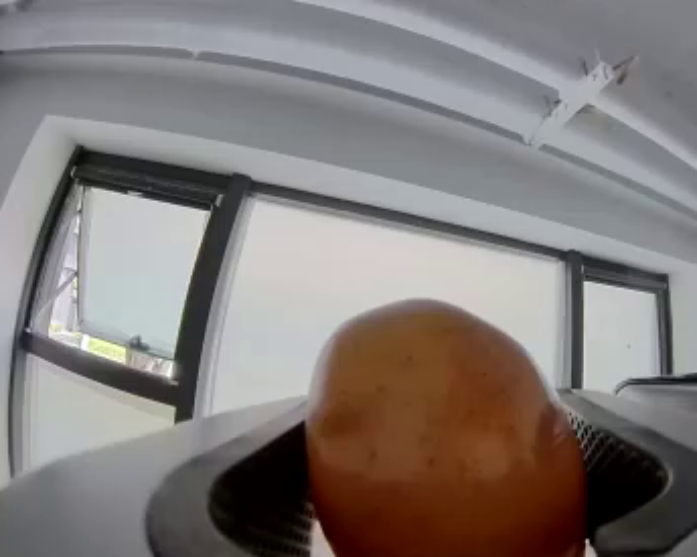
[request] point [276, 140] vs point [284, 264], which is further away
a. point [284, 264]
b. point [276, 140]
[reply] a
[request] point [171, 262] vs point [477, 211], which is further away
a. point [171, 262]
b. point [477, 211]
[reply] a
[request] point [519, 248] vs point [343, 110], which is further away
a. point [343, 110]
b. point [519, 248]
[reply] b
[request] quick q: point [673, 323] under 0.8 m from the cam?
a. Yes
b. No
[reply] b
